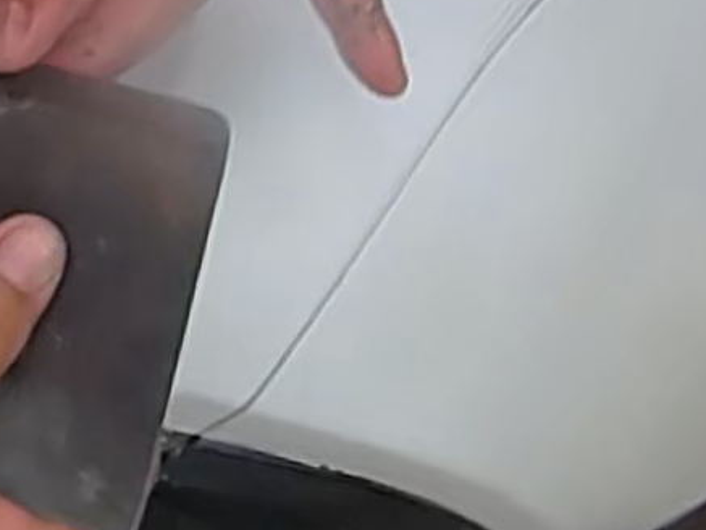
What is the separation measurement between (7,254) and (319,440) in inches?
8.73

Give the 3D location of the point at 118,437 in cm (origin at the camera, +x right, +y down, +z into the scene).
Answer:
(-5.2, 3.8, 27.6)

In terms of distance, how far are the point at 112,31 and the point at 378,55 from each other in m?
0.07

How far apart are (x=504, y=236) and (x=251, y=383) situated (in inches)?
4.27

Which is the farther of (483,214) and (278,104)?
(483,214)

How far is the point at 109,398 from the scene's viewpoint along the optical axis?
279 millimetres

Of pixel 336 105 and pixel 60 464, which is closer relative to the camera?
pixel 60 464

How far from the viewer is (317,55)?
0.38 m

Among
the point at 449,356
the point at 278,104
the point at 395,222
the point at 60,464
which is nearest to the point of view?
the point at 60,464

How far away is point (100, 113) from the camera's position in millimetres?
286

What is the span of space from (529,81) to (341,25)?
14.6 cm

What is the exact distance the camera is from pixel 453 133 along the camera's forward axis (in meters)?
0.42

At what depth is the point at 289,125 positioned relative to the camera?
0.39 m

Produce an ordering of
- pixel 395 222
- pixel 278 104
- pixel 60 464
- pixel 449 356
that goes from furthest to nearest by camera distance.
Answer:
1. pixel 449 356
2. pixel 395 222
3. pixel 278 104
4. pixel 60 464

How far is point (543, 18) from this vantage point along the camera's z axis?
41.4cm

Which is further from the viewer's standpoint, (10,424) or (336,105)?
(336,105)

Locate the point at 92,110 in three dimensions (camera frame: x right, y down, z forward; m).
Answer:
(-0.061, -0.036, 0.286)

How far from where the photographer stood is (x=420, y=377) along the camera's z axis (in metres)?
0.47

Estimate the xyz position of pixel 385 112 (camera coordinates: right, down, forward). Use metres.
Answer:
(0.011, -0.050, 0.403)

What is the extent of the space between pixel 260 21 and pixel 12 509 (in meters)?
0.16

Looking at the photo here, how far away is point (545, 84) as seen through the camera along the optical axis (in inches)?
16.94

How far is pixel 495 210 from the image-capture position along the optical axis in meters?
0.45

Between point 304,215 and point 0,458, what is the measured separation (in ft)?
0.52
